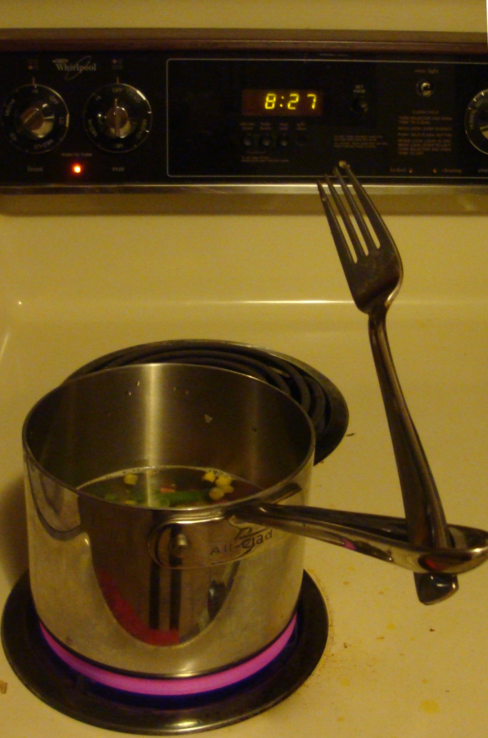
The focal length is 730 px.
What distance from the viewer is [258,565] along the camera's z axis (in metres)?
0.34

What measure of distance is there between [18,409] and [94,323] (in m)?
0.15

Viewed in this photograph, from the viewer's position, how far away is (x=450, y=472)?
54cm

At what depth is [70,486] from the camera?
33cm

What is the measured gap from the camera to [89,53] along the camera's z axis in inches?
24.7

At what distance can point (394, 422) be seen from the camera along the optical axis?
1.07 ft

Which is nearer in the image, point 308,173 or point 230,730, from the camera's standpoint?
point 230,730

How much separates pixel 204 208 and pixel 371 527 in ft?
1.62

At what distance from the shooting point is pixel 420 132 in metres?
0.67

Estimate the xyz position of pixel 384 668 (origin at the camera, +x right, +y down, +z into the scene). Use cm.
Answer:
(7, 16, 39)

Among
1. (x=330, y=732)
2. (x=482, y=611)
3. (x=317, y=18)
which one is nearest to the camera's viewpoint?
(x=330, y=732)

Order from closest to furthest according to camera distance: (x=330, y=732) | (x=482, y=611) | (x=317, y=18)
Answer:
(x=330, y=732) → (x=482, y=611) → (x=317, y=18)

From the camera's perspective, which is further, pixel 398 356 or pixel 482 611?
pixel 398 356

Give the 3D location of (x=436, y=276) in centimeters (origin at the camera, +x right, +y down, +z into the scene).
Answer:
(20, -10, 76)

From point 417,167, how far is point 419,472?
44 centimetres

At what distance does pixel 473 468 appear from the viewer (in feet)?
1.79

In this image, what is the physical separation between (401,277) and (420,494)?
17cm

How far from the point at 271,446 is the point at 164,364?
9cm

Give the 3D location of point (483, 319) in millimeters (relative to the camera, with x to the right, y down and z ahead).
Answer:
(246, -50, 752)

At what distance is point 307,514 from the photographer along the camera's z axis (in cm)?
30

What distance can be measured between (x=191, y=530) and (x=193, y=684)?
10cm

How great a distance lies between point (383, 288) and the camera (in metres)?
0.44

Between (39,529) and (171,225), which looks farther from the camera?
(171,225)
